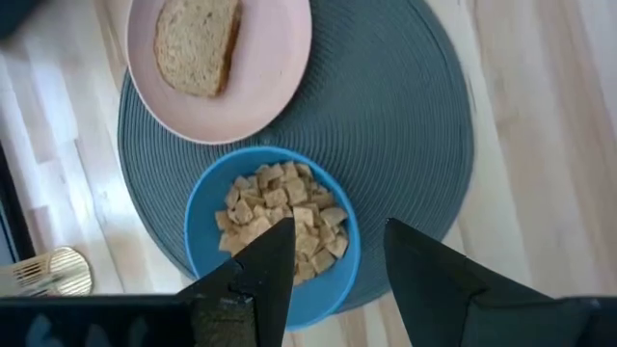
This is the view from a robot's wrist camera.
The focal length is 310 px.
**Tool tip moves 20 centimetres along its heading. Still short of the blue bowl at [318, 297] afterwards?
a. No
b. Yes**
a. No

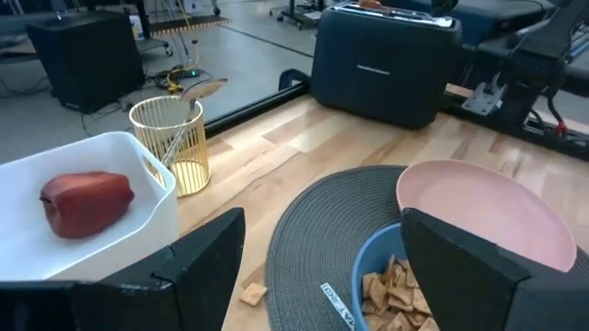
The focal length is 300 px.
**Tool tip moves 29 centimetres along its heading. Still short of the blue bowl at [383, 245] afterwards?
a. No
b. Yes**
a. No

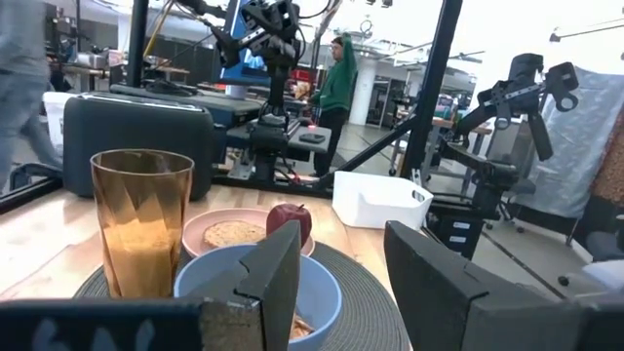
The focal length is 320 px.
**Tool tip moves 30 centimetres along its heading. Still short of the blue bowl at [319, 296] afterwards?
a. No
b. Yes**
a. No

